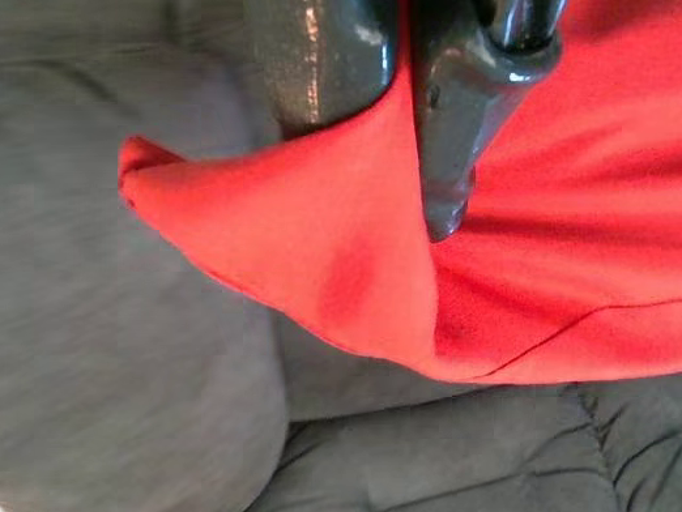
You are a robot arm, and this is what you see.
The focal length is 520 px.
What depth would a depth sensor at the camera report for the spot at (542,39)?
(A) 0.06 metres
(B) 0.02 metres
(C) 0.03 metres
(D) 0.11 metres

(A) 0.06 metres

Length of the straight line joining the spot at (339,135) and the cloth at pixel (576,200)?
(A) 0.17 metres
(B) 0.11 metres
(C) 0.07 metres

(C) 0.07 metres

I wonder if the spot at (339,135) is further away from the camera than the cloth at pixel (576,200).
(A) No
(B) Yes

(A) No

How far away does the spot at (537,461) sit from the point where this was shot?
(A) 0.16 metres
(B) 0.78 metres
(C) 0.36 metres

(B) 0.78 metres

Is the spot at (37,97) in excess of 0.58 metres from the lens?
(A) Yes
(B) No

(B) No

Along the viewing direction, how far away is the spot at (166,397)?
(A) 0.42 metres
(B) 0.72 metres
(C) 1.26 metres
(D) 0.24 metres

(A) 0.42 metres

